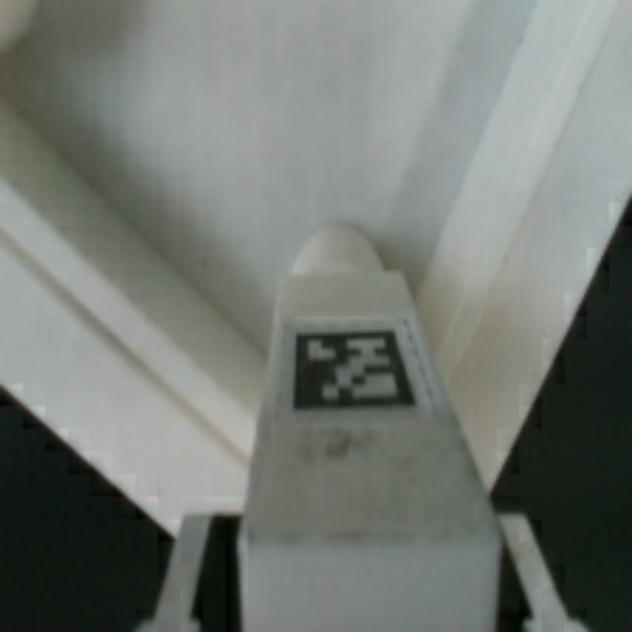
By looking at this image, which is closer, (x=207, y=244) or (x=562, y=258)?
(x=562, y=258)

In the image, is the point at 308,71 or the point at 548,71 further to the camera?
the point at 308,71

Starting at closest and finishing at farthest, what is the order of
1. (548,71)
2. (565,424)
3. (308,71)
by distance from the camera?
1. (548,71)
2. (308,71)
3. (565,424)

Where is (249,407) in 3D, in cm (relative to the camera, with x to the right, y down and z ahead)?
(-1.9, 1.5, 11.9)

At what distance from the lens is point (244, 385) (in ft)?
0.405

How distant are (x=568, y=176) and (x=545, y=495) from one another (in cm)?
7.3

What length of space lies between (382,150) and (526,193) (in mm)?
40

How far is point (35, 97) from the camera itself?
0.415 ft

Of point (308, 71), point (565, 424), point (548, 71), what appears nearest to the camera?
point (548, 71)

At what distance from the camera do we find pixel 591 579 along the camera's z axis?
0.526ft

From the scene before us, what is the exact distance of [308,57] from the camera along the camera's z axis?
126 mm

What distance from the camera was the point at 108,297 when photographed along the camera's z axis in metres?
0.111

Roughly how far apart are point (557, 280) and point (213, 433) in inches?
3.56

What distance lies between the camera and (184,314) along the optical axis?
12.4 centimetres

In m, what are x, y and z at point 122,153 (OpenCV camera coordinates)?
(-0.057, -0.026, 0.130)

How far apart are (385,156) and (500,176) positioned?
1.29 inches

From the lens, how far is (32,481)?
0.149 metres

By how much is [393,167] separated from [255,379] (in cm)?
5.4

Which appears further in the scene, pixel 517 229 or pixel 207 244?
pixel 207 244

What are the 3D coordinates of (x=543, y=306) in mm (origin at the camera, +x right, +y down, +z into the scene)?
(56, -1, 113)

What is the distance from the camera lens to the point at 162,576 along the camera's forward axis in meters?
0.155

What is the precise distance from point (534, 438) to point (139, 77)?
0.139 m

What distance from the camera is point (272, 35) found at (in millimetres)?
125
